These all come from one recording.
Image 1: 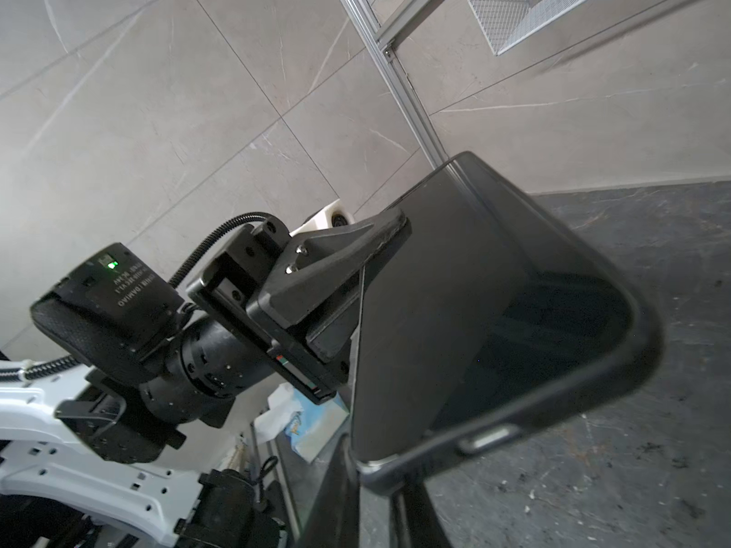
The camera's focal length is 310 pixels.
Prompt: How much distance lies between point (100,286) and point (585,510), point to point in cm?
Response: 40.2

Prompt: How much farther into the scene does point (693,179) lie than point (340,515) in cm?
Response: 36.1

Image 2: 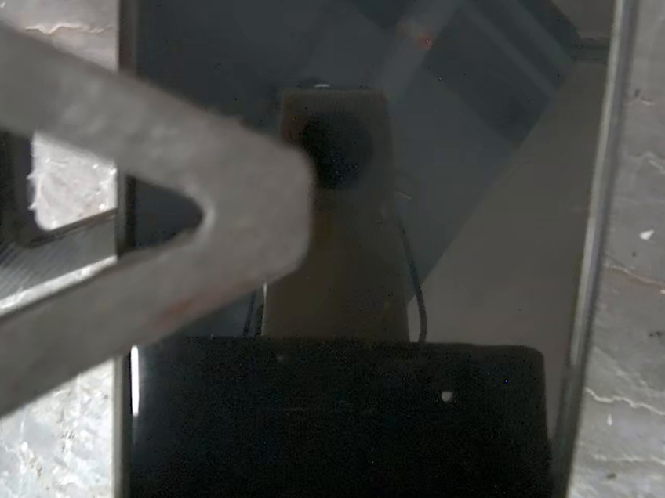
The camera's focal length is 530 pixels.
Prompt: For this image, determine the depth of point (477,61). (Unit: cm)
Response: 8.0

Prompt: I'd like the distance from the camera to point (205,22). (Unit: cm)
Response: 7.8

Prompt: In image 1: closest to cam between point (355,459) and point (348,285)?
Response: point (355,459)

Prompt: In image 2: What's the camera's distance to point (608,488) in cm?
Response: 15.8

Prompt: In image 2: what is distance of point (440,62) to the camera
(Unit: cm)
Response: 8.0

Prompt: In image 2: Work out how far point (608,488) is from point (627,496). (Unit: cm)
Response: 0.5

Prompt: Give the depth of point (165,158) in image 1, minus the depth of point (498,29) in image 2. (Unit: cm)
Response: 50.6

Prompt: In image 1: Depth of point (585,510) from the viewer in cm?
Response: 26.4

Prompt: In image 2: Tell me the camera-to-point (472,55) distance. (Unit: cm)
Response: 8.0

